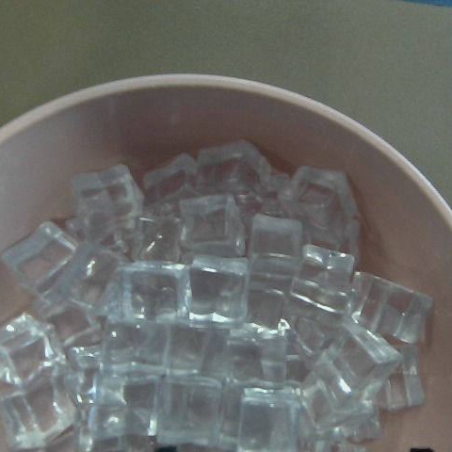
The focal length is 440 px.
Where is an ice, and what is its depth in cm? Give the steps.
Position in the image: (24, 347)
Opposite edges: (9, 321), (36, 375)
Size in pixels = sqrt((36 - 9)^2 + (375 - 321)^2) = 60 px
Physical size ≈ 2.5 cm
Distance = focal length * physical size / size in pixels = 440 * 2.5 / 60 = 18.3 cm
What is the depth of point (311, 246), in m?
0.18
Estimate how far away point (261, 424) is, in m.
0.17
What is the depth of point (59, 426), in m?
0.18
